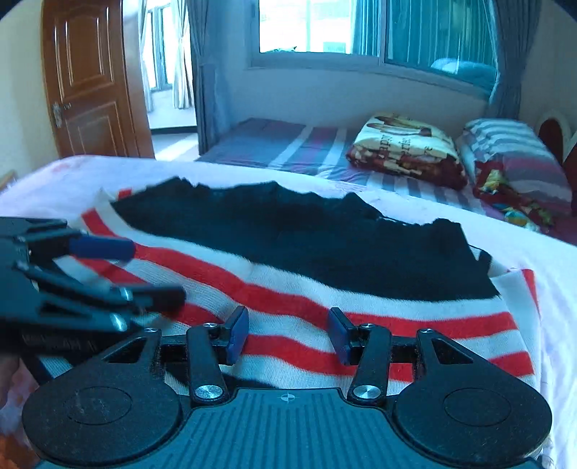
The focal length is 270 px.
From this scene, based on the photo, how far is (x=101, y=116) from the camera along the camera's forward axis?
1588 mm

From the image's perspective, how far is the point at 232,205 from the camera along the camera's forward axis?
27.6 cm

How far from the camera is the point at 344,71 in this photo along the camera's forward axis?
1.369m

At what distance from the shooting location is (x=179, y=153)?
8.805ft

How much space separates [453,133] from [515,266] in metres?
1.592

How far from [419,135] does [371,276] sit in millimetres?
1138

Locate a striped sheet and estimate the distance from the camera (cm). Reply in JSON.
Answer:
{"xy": [289, 144], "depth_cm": 128.7}

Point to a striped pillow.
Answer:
(516, 155)

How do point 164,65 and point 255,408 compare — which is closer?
point 255,408

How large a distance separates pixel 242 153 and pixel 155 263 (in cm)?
110.2

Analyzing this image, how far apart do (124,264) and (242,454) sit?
200 millimetres

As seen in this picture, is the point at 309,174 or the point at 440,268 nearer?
the point at 440,268

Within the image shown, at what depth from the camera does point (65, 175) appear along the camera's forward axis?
0.391 meters

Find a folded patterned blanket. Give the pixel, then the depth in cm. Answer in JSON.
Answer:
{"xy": [404, 152], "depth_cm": 95.4}

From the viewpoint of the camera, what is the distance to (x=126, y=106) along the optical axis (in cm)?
178.9

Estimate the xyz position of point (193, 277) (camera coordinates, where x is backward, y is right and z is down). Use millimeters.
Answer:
(-177, -67, 20)

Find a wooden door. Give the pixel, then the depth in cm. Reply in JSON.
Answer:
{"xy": [90, 79], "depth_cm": 134.8}

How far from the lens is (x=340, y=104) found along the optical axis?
1.491 m

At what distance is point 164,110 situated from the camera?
3272mm

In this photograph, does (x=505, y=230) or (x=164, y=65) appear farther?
(x=164, y=65)

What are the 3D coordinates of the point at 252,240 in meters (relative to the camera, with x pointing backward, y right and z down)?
(-0.226, -0.032, -0.008)
